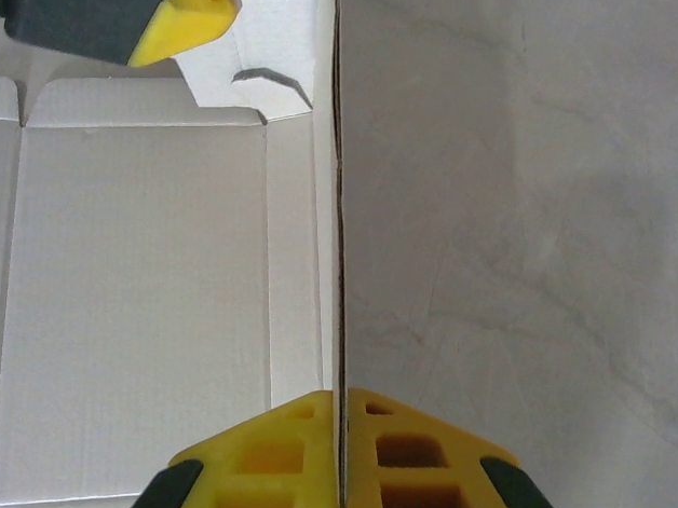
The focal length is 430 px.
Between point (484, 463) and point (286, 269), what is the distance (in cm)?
18.0

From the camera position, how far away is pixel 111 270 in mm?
224

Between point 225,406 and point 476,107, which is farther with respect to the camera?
point 476,107

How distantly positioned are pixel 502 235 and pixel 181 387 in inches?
7.81

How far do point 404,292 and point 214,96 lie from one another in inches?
5.78

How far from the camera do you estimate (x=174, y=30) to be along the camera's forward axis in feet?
0.436

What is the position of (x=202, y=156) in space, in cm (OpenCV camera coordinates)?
(-7.6, -5.4, 23.4)

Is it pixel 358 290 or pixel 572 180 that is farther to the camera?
pixel 572 180

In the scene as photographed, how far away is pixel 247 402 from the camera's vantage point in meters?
0.223

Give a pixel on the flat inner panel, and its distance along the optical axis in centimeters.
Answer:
[144, 287], 22.4 centimeters

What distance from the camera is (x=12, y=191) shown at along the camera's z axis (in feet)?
0.726

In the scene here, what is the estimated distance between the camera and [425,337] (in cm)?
24.0

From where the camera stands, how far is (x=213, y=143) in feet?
0.773

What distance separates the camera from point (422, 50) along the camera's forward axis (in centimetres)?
25.6

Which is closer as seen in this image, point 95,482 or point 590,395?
point 95,482

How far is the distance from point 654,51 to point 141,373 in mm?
367

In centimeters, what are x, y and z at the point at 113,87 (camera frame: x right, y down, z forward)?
(-12.5, -9.3, 23.3)

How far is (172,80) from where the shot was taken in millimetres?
237
